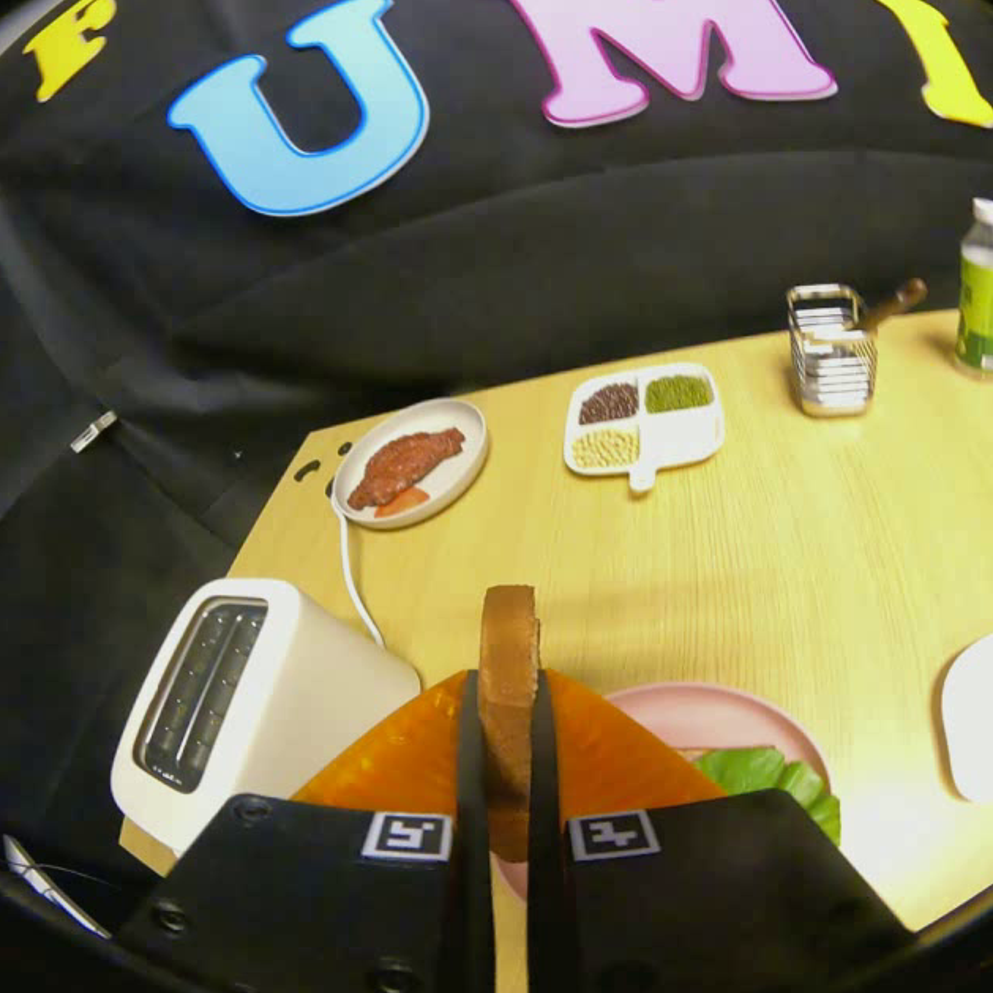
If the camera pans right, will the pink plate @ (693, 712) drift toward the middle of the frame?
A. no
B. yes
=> B.
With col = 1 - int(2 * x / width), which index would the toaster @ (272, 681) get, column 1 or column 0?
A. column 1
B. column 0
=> A.
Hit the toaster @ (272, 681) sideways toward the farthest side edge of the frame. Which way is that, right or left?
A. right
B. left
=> A.
